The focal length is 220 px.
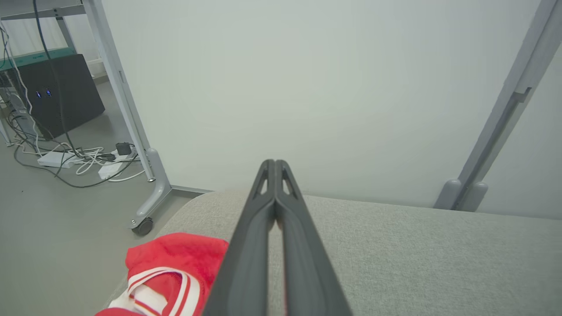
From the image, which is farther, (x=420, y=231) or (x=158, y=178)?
(x=158, y=178)

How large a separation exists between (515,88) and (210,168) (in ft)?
2.818

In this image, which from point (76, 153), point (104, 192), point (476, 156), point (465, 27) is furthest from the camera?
point (76, 153)

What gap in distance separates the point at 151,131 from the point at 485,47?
93.1 cm

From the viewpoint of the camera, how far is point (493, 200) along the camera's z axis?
589mm

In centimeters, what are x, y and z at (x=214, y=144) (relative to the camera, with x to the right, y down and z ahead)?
(-21.2, -2.4, 69.7)

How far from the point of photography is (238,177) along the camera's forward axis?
75.3 centimetres

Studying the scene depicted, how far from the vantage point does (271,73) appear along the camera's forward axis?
0.538 m

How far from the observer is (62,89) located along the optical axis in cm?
130.0

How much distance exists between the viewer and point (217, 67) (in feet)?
1.834

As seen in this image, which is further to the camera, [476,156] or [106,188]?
[106,188]

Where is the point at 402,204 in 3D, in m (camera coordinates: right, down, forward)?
(0.382, 0.163, 0.659)

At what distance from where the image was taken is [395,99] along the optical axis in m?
0.507

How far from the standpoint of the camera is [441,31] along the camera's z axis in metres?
0.421

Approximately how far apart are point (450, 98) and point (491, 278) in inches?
15.50

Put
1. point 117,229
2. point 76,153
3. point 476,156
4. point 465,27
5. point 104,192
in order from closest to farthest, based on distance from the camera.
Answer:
point 465,27 → point 476,156 → point 117,229 → point 104,192 → point 76,153

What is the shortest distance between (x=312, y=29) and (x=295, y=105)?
0.183m

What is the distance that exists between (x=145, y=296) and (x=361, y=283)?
231mm

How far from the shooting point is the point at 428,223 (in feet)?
1.037

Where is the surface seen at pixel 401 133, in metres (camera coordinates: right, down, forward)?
(0.312, -0.048, 0.545)

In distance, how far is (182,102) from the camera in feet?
2.091

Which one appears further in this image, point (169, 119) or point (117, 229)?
point (117, 229)

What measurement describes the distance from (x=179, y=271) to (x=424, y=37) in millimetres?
583
